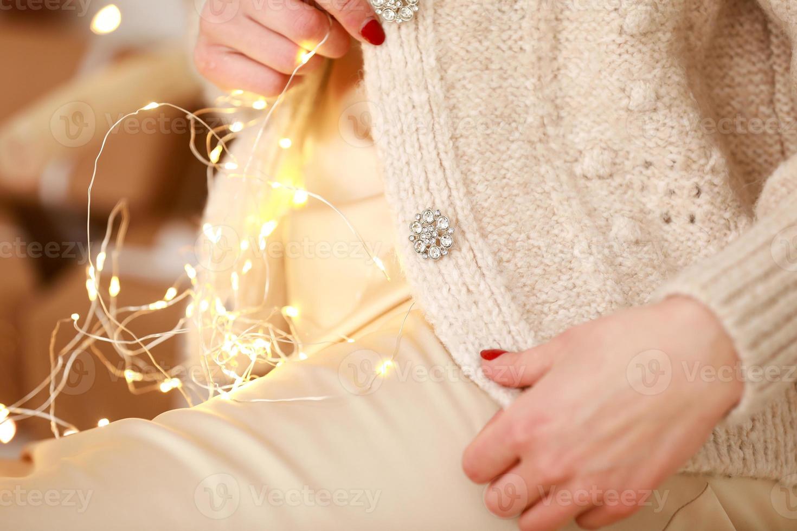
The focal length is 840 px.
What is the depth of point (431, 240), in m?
0.449
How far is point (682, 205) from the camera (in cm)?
45.5
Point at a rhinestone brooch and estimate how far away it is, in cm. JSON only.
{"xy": [431, 234], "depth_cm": 44.8}
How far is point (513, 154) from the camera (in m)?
0.463
